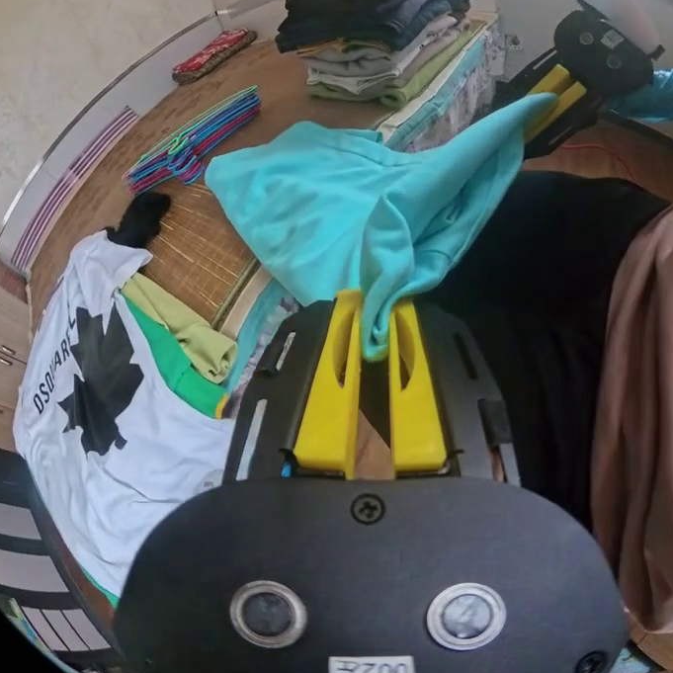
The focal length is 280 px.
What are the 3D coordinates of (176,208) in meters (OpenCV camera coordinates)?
(-0.386, -0.279, 0.557)

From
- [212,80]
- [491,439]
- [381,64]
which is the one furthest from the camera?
[212,80]

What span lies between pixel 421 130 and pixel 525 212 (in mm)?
415

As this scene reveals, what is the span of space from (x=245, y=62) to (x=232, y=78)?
0.228m

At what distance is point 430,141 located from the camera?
0.534m

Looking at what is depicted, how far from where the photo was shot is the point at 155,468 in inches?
13.08

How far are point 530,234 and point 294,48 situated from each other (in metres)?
0.660

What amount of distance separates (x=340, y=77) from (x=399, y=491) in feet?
2.434

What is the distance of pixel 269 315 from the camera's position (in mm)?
391

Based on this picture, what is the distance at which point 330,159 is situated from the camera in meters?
0.398

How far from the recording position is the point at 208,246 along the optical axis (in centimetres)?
45.7

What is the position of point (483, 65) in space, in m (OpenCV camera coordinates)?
(0.523, -1.010, 0.621)

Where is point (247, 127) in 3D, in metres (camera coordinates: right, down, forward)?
(-0.266, -0.546, 0.608)

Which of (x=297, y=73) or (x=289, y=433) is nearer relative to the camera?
(x=289, y=433)

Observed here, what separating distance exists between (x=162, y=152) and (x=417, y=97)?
66.4 cm

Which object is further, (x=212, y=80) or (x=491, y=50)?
(x=212, y=80)

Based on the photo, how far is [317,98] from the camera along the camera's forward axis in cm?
55.9

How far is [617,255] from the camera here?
0.493 ft

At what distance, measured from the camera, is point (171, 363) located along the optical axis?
33.1 cm

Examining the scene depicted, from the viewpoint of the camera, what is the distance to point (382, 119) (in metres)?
0.447

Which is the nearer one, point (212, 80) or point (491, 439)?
point (491, 439)

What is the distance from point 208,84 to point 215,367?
1.590 metres

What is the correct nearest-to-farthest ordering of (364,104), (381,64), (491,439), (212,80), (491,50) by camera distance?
(491,439) < (381,64) < (364,104) < (491,50) < (212,80)
